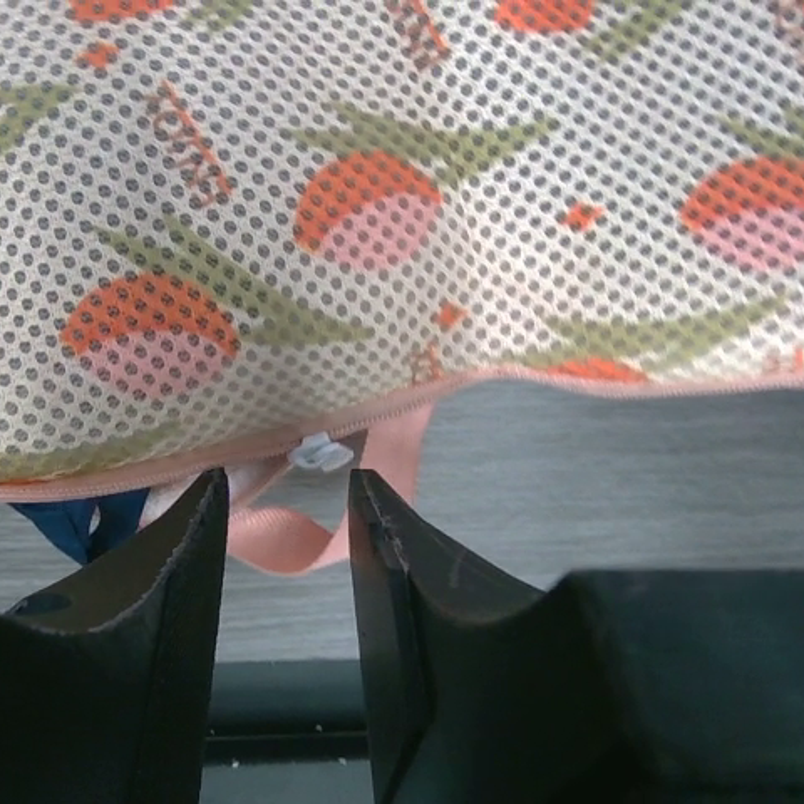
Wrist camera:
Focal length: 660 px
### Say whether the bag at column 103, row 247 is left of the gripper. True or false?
True

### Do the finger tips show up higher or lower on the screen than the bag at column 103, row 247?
Lower

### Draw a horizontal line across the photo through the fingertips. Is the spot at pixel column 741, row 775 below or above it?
Below

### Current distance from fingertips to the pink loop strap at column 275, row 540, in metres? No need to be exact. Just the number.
0.04

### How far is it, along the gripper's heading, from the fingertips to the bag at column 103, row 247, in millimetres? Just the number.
36

